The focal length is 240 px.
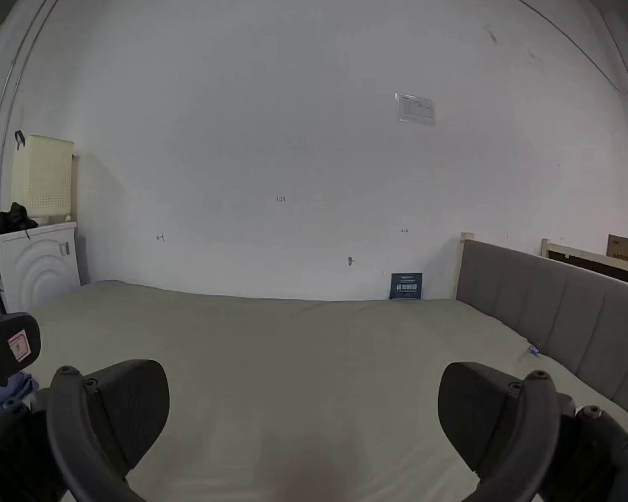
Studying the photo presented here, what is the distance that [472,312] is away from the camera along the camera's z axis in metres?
0.879

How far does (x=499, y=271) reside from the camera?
0.807 meters

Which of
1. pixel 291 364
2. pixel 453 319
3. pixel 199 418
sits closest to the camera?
pixel 199 418

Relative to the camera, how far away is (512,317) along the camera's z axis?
684 millimetres

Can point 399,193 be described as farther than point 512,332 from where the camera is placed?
Yes

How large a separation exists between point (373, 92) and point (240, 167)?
2.484 feet

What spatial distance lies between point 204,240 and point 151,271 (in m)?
0.378

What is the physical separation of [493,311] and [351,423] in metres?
0.764

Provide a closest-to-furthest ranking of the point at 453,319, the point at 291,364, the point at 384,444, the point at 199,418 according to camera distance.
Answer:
the point at 384,444, the point at 199,418, the point at 291,364, the point at 453,319

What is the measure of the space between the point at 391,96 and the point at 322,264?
91.7cm

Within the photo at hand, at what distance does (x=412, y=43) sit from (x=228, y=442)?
5.890 ft

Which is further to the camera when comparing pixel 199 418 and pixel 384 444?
pixel 199 418

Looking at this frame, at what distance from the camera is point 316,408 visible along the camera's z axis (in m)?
0.456

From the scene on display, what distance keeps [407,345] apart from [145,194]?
1370mm

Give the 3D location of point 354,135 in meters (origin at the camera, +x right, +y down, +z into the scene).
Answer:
(0.197, -0.544, 1.060)

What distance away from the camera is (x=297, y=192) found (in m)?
1.092

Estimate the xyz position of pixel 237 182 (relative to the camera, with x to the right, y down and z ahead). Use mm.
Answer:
(-355, -319, 1071)

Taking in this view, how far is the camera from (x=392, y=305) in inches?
41.78

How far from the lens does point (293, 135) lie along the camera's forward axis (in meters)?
1.047

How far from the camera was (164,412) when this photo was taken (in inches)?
2.80

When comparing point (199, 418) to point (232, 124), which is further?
point (232, 124)

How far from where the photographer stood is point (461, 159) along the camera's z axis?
109.0cm

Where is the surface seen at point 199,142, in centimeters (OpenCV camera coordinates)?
(-55.7, -53.0, 102.7)
